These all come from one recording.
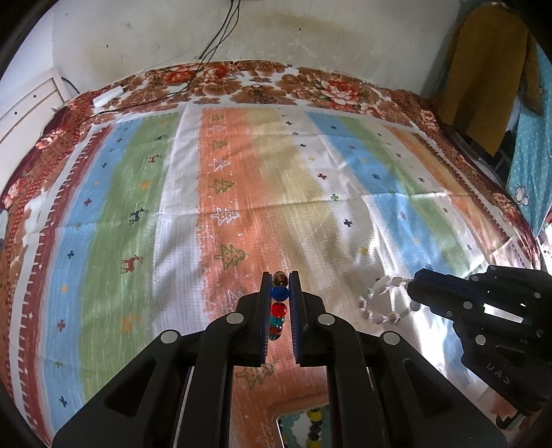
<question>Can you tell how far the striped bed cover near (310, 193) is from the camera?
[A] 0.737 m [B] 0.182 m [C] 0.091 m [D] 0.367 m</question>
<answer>[D] 0.367 m</answer>
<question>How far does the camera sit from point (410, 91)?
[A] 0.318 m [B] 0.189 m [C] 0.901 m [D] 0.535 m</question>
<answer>[C] 0.901 m</answer>
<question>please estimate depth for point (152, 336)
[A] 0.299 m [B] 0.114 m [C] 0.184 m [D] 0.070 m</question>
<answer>[C] 0.184 m</answer>
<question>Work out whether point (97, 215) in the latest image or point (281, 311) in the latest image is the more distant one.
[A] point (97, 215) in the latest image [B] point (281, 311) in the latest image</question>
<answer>[A] point (97, 215) in the latest image</answer>
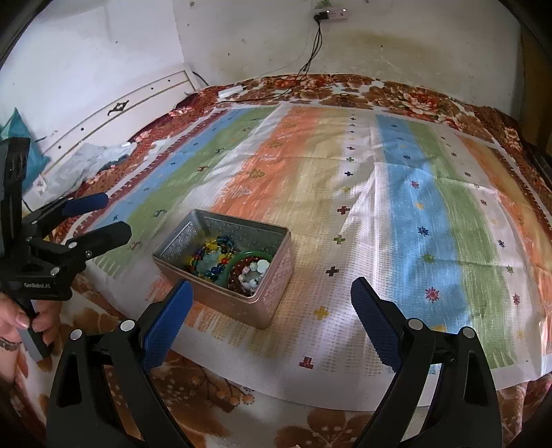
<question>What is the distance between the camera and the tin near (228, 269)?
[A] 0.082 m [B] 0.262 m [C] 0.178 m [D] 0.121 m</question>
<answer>[B] 0.262 m</answer>
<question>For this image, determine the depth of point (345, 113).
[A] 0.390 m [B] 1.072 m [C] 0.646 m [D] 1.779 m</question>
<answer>[C] 0.646 m</answer>
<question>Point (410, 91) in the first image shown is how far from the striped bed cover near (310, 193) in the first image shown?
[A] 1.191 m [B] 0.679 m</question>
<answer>[A] 1.191 m</answer>
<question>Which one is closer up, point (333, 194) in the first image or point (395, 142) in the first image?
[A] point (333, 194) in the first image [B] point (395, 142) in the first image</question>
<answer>[A] point (333, 194) in the first image</answer>
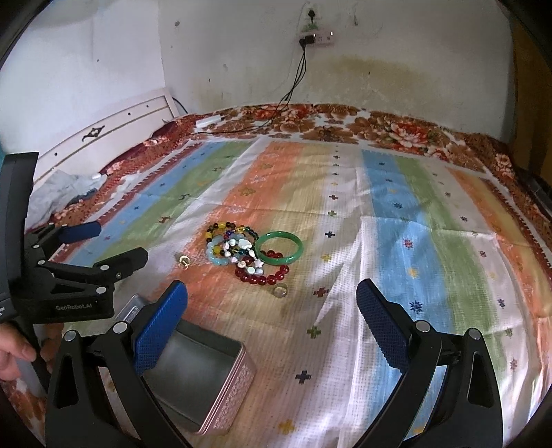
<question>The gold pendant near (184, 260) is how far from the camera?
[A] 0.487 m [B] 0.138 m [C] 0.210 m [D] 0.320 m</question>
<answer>[D] 0.320 m</answer>
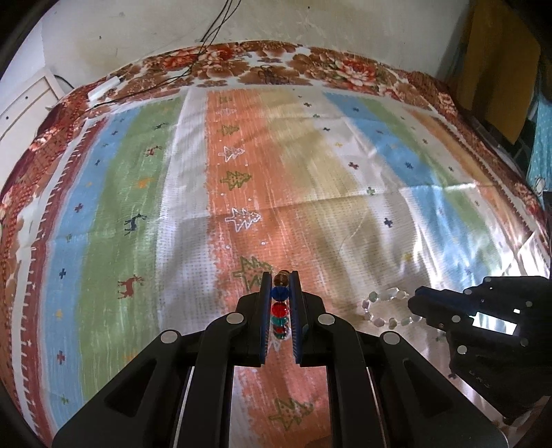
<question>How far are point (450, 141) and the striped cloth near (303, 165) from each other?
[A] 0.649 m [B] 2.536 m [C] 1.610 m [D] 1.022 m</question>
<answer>[A] 0.649 m</answer>
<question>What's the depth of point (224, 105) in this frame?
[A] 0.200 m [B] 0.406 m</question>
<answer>[B] 0.406 m</answer>
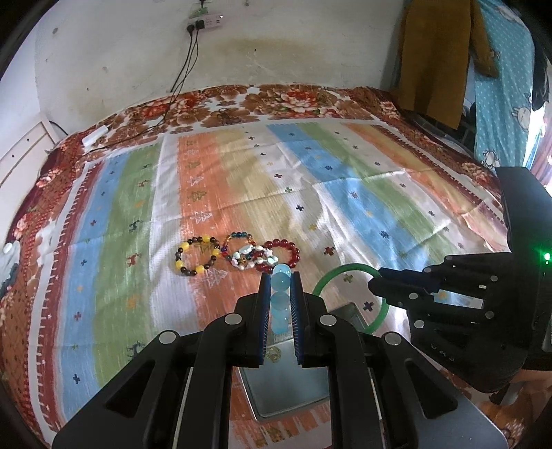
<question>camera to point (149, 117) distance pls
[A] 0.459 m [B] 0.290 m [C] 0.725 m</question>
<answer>[C] 0.725 m</answer>
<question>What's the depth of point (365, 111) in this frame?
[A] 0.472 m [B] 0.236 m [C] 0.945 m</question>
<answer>[C] 0.945 m</answer>
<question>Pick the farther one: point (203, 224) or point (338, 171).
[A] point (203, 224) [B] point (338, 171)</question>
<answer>[B] point (338, 171)</answer>
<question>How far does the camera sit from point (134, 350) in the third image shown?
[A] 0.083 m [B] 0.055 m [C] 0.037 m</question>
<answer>[B] 0.055 m</answer>
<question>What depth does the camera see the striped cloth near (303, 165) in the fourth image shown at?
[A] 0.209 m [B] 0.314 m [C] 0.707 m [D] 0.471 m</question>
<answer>[B] 0.314 m</answer>
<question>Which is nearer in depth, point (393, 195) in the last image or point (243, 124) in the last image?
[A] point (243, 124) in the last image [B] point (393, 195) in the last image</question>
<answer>[B] point (393, 195) in the last image</answer>
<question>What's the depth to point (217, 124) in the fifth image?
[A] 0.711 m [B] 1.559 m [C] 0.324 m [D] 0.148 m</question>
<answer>[A] 0.711 m</answer>
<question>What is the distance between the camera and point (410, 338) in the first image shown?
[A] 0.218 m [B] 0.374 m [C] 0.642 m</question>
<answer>[A] 0.218 m</answer>
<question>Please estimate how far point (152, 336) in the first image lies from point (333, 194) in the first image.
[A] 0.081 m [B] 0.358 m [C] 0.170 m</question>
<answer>[B] 0.358 m</answer>
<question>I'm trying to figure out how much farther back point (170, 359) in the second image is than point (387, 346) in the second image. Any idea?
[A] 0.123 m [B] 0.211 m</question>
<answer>[A] 0.123 m</answer>
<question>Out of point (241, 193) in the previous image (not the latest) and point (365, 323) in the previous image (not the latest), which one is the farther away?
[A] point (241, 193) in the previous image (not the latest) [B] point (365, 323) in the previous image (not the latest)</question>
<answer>[A] point (241, 193) in the previous image (not the latest)</answer>
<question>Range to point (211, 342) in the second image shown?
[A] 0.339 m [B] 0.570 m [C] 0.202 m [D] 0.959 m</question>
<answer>[C] 0.202 m</answer>
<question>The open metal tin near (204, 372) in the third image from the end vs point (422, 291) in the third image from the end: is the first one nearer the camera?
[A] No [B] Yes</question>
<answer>[B] Yes</answer>
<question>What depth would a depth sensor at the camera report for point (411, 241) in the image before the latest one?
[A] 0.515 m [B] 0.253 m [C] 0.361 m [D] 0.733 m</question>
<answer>[B] 0.253 m</answer>
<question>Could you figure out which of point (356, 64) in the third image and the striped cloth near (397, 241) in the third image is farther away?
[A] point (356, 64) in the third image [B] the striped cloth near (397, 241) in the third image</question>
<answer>[A] point (356, 64) in the third image</answer>
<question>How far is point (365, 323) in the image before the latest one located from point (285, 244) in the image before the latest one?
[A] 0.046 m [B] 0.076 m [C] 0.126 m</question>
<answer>[C] 0.126 m</answer>
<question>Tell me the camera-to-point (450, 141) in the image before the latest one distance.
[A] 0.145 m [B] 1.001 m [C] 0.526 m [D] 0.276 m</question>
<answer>[C] 0.526 m</answer>
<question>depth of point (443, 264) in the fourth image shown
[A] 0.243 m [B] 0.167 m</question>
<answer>[A] 0.243 m</answer>
